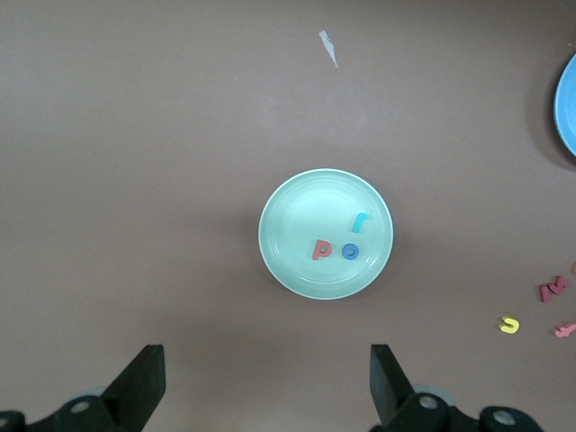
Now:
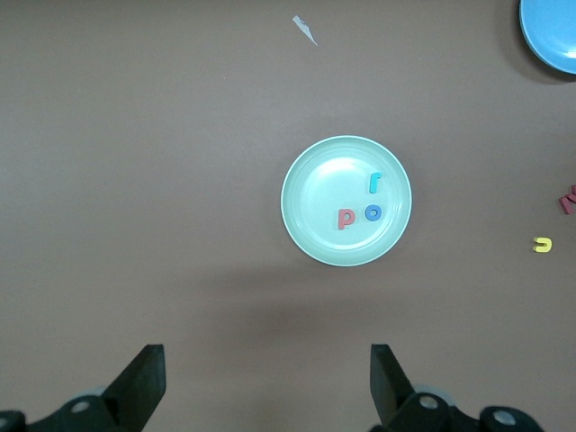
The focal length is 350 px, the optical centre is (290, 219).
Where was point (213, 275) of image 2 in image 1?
[179, 271]
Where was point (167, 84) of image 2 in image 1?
[175, 69]
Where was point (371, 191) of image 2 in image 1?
[353, 230]
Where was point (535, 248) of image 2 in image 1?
[501, 327]
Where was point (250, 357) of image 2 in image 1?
[197, 356]
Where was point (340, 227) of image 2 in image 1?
[314, 257]
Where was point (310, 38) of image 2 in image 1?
[333, 58]
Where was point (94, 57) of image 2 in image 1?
[106, 22]
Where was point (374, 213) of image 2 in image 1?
[351, 253]
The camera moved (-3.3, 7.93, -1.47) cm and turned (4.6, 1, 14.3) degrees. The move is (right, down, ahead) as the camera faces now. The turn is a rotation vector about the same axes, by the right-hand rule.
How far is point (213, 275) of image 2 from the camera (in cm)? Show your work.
Match in image 1: (179, 271)
Lens distortion: small
With the camera's turn undone = (179, 271) rotated by (-4.6, -1, -14.3) degrees = (190, 328)
Shift in y = 328 - 275 = 53 px
Pixels from centre = 328 - 219 = 109 px
Depth = (focal length * move down - pixels from centre * move ahead) / shift = (350 * 7.93 - 109 * (-1.47)) / 53 = (2775.5 - (-160.23)) / 53 = 2935.73 / 53 = 55.4 cm
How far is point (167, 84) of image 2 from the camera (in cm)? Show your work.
Match in image 1: (175, 69)
Lens distortion: small
With the camera's turn undone = (175, 69) rotated by (-4.6, -1, -14.3) degrees = (142, 133)
Shift in y = 133 - 84 = 49 px
Pixels from centre = 133 - 219 = -86 px
Depth = (focal length * move down - pixels from centre * move ahead) / shift = (350 * 7.93 - (-86) * (-1.47)) / 49 = (2775.5 - 126.42) / 49 = 2649.08 / 49 = 54.1 cm
